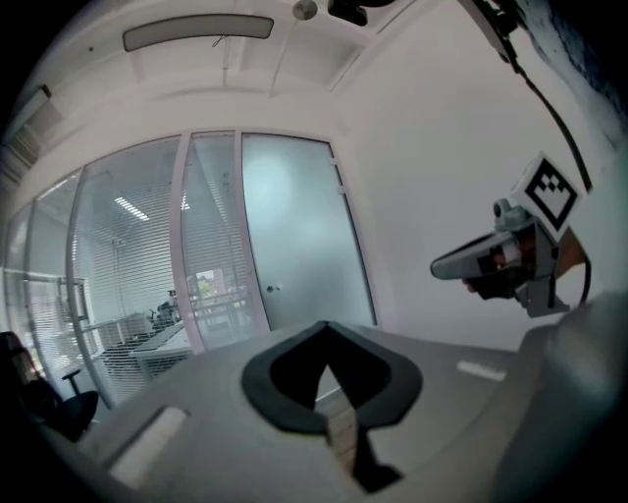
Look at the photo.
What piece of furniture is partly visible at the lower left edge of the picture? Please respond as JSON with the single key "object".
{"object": "black office chair"}

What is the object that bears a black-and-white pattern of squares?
It is a fiducial marker attached to a hand-held device.

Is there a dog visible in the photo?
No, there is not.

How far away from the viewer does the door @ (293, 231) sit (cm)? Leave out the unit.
98.1

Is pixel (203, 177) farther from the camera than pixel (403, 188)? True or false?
false

